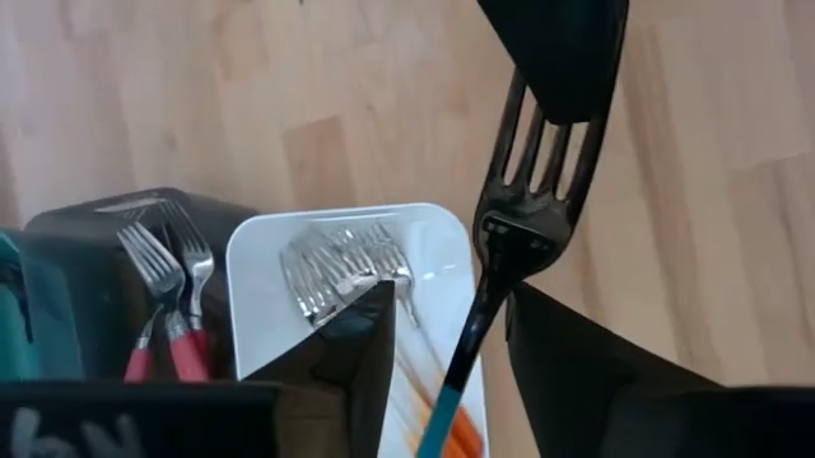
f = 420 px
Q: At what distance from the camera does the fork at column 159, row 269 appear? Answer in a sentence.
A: It's roughly 321 mm from the lens.
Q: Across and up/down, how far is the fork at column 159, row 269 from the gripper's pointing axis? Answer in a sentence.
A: The gripper should go 207 mm left and 81 mm down.
